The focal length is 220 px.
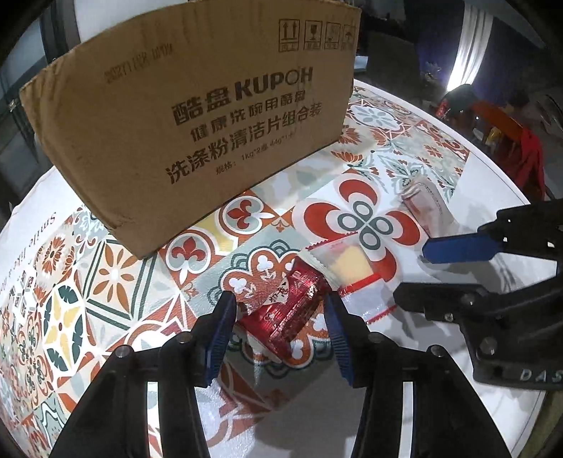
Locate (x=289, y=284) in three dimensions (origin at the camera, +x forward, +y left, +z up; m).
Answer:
(0.118, -0.004, -0.030)

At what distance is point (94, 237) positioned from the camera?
16.1 cm

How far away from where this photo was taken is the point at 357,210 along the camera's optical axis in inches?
6.75

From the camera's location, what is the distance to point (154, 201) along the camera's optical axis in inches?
4.75

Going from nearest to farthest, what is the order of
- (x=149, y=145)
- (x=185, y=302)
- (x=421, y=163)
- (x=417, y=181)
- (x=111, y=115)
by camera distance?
(x=111, y=115) → (x=149, y=145) → (x=185, y=302) → (x=417, y=181) → (x=421, y=163)

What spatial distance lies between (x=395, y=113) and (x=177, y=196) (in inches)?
13.57

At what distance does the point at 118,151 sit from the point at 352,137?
23.4cm

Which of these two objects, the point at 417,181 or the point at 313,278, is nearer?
the point at 313,278

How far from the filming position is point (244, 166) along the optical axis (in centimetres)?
15.9

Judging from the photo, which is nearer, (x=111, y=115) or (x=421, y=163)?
(x=111, y=115)

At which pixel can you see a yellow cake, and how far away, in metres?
[349,264], 0.134 metres

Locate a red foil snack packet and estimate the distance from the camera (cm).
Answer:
(286, 307), 11.1 cm

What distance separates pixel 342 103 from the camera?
0.180m

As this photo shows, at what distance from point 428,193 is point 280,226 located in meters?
0.124

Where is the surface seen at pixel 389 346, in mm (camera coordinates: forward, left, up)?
(67, -41, -44)

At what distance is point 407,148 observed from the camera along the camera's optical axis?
23.0cm

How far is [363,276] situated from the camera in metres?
0.128

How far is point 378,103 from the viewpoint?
307mm

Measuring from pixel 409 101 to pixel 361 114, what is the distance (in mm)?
1290
